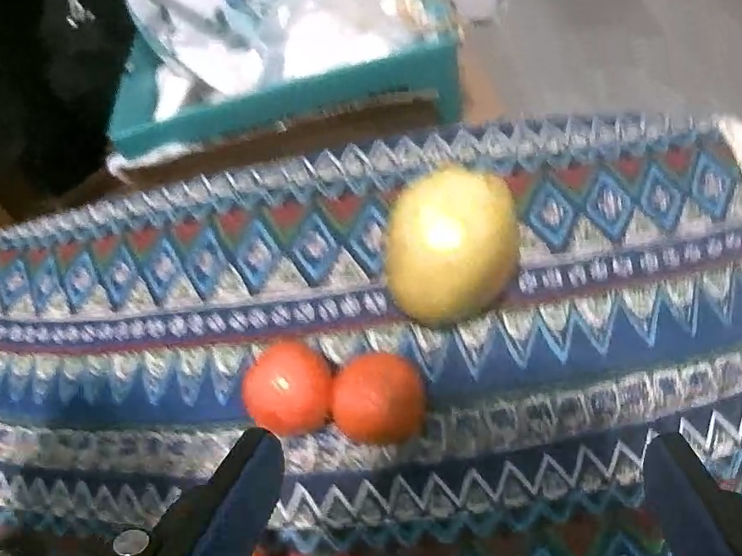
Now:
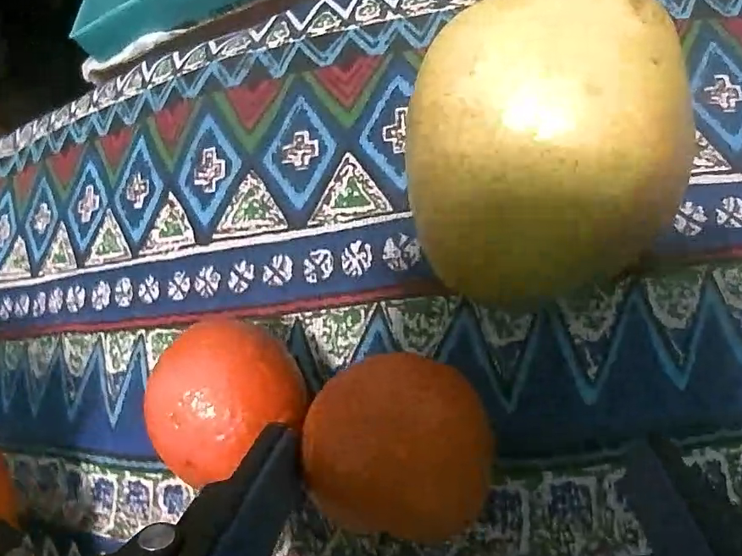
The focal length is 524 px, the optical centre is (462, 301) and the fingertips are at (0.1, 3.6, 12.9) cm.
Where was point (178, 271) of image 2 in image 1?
[238, 313]
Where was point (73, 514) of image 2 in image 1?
[152, 464]
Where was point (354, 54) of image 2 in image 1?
[347, 193]
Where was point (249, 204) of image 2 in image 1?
[284, 275]
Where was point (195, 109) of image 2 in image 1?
[249, 216]
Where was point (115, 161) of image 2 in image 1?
[187, 241]
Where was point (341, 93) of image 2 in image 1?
[340, 215]
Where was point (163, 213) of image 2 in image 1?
[225, 277]
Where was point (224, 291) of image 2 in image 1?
[271, 324]
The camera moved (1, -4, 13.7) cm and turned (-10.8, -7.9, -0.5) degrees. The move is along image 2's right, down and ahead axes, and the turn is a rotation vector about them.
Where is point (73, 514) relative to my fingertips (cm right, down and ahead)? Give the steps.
Match in image 1: (152, 464)
Lens distortion: too large to triangulate
Depth ≈ 14.7 cm
Right of the camera ≈ -14.9 cm
Down from the camera ≈ 8.2 cm
Offset = (right, down, depth) - fingertips = (-14.9, 8.2, 14.7) - (0.1, 3.6, 12.9) = (-15.0, 4.6, 1.8) cm
Is that point where the fingertips would close? no
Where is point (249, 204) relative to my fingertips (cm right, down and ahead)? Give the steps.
Match in image 1: (284, 275)
Lens distortion: large, but it has little effect on this depth
Corrected for the turn = (284, 275) rotated by (10.8, 7.9, 0.5) degrees = (359, 175)
Shift in x = 359 - 249 = 110 px
Pixels from centre = 359 - 462 = -103 px
Depth = (focal length * move right - pixels from centre * move ahead) / shift = (524 * 1 - (-103) * 13.7) / 110 = (524 - (-1411.1)) / 110 = 1935.1 / 110 = 17.6 cm
Right of the camera ≈ -7.6 cm
Down from the camera ≈ -3.5 cm
Offset = (right, down, depth) - fingertips = (-7.6, -3.5, 17.6) - (0.1, 3.6, 12.9) = (-7.7, -7.1, 4.7) cm
Is that point where the fingertips would close? no
